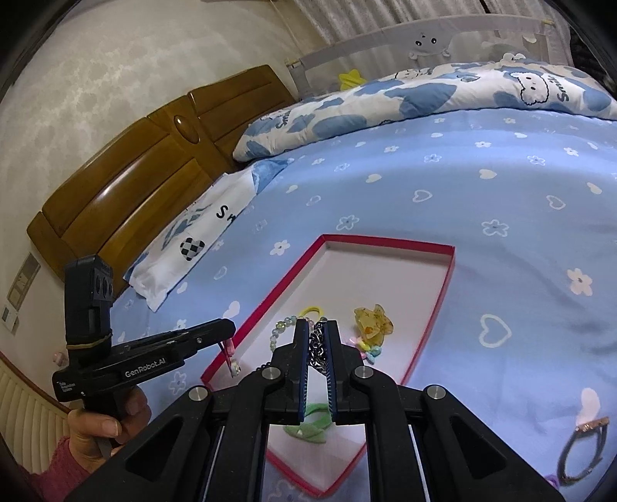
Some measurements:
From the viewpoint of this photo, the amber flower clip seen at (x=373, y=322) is 22 cm away.
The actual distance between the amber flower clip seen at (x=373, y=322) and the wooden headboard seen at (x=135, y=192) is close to 103 cm.
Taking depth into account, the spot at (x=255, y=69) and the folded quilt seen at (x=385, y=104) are 105 cm apart.
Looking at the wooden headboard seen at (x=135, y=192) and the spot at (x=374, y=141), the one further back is the wooden headboard seen at (x=135, y=192).
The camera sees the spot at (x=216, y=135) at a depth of 101 cm.
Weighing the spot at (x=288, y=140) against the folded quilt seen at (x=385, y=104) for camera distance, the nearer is the folded quilt seen at (x=385, y=104).
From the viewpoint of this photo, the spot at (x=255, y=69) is 115 cm away.
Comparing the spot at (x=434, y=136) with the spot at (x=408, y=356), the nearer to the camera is the spot at (x=408, y=356).
